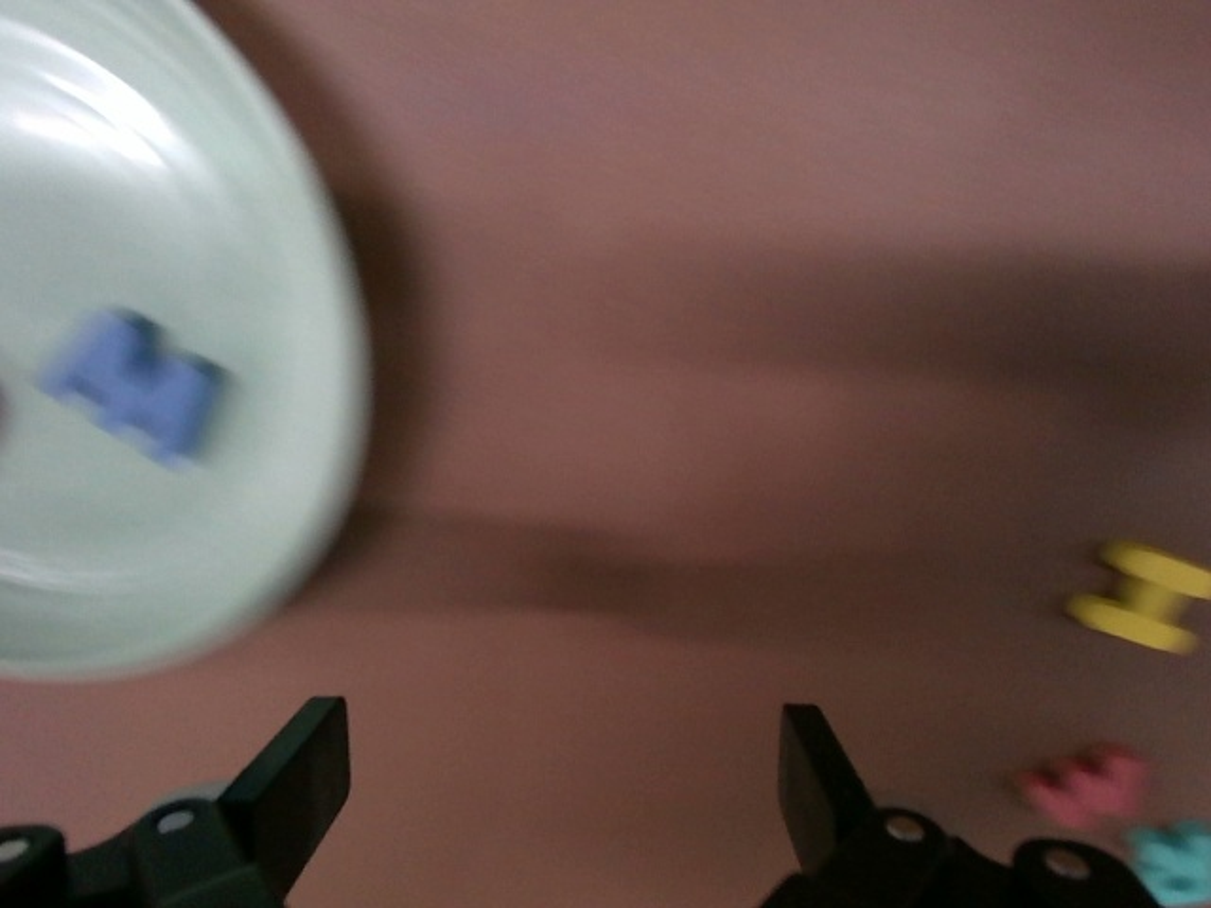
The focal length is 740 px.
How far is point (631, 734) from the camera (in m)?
0.25
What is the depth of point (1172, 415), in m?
0.21
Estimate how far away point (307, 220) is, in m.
0.17
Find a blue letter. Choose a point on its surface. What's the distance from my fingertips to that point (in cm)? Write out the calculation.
Where the fingertips would meet: pixel (565, 739), depth ~ 16.4 cm
Blue letter: pixel (135, 384), depth ~ 19.3 cm
Forward = object depth - fingertip depth = 19.3 - 16.4 = 2.9 cm
Right of the fingertips ~ -11.6 cm
Down from the fingertips ~ -8.3 cm
Total distance = sqrt(forward**2 + right**2 + down**2) = sqrt(2.9**2 + (-11.6)**2 + (-8.3)**2) = 14.6 cm
